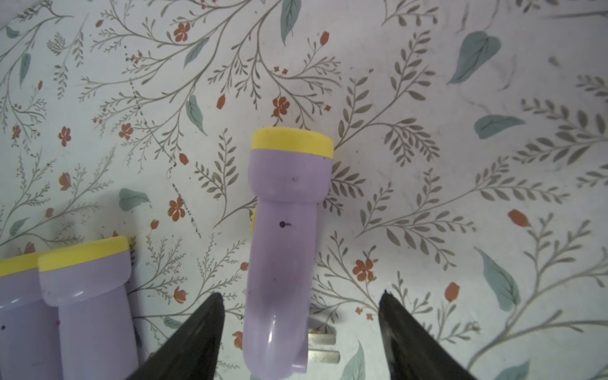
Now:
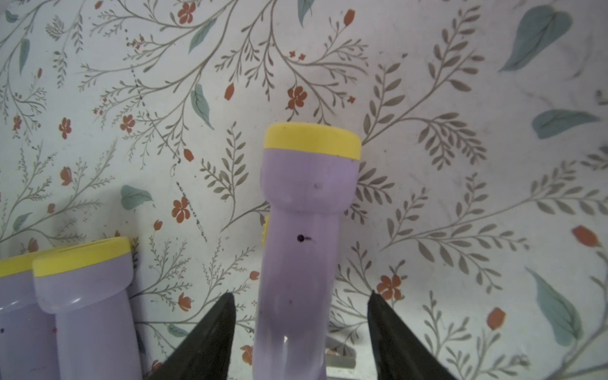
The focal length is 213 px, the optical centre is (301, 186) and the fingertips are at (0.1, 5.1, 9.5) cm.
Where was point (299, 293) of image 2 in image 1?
[281, 272]
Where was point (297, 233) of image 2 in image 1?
[279, 220]
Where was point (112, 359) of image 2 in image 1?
[112, 350]
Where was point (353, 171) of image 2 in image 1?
[326, 167]
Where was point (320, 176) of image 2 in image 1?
[297, 170]
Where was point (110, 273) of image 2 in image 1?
[110, 268]
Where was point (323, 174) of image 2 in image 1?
[300, 169]
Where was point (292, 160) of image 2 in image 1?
[275, 158]
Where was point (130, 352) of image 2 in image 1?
[128, 344]
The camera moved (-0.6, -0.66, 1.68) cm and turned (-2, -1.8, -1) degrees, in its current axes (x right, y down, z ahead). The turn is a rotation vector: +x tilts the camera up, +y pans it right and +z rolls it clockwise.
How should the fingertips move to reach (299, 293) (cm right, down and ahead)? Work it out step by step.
Same point in image 1: (281, 272)
Lens distortion: small
Corrected for the turn = (281, 272) rotated by (2, 1.8, 1) degrees = (287, 263)
Disparity in y = 263 − 293 = -30 px
Pixels from centre = 263 − 186 = 77 px
Depth = (focal length × move down − pixels from centre × move ahead) / disparity = (213 × (-0.66) − 77 × 1.68) / (-30) = (-140.58 − 129.36) / (-30) = -269.94 / (-30) = 9.0 cm
Right of the camera ≈ -0.1 cm
Down from the camera ≈ 4.3 cm
From the fingertips = (right, down, depth) − fingertips = (-0.1, 4.3, 9.0) − (0.1, 5.1, 9.5) = (-0.2, -0.8, -0.5) cm
Between the fingers? yes
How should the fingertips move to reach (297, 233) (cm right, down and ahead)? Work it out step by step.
Same point in image 1: (279, 220)
Lens distortion: small
Corrected for the turn = (279, 220) rotated by (2, 1.8, 1) degrees = (285, 212)
Disparity in y = 212 − 233 = -21 px
Pixels from centre = 212 − 186 = 26 px
Depth = (focal length × move down − pixels from centre × move ahead) / disparity = (213 × (-0.66) − 26 × 1.68) / (-21) = (-140.58 − 43.68) / (-21) = -184.26 / (-21) = 8.8 cm
Right of the camera = (x − centre x) × depth / focal length = (297 − 301) × 8.8 / 213 = -0.2 cm
Down from the camera = (y − centre y) × depth / focal length = (233 − 186) × 8.8 / 213 = 1.9 cm
From the fingertips = (right, down, depth) − fingertips = (-0.2, 1.9, 8.8) − (0.1, 5.1, 9.5) = (-0.3, -3.2, -0.7) cm
Between the fingers? no
